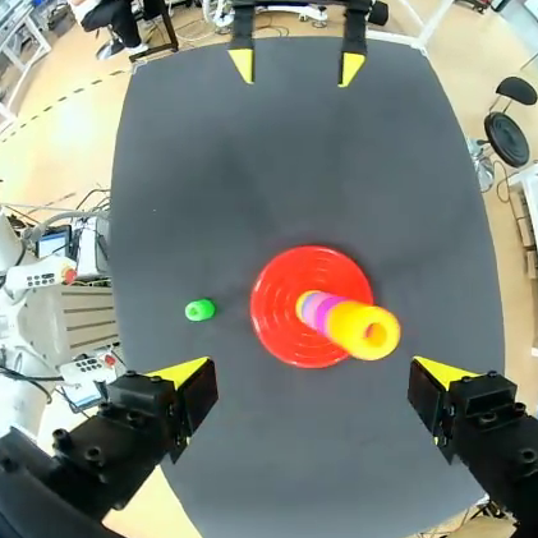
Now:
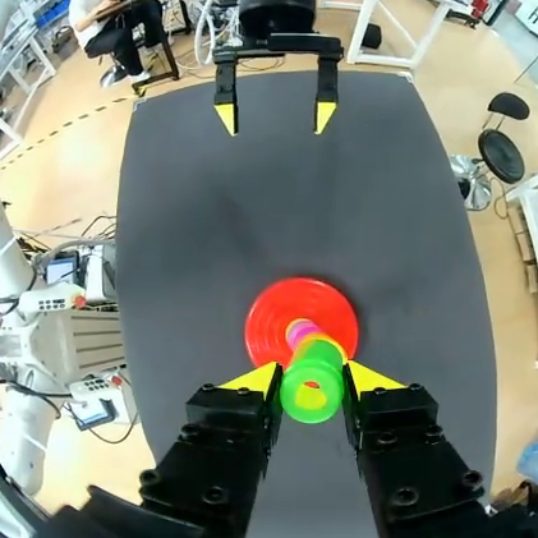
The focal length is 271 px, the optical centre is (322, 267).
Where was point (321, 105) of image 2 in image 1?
[348, 57]
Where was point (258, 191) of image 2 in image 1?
[267, 154]
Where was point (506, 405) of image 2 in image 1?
hidden
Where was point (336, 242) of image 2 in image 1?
[350, 210]
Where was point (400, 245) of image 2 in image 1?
[415, 218]
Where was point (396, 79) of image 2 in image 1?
[411, 51]
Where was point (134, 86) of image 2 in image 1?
[132, 58]
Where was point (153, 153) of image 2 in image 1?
[154, 116]
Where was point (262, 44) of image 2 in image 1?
out of view
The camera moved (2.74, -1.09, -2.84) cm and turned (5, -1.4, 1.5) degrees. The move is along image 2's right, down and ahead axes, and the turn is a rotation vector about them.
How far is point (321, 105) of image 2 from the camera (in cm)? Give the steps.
In image 1: (348, 57)
Lens distortion: too large to triangulate
Depth: about 24.2 cm
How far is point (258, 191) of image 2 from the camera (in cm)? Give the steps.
In image 1: (267, 154)
Lens distortion: too large to triangulate
Depth: about 44.2 cm
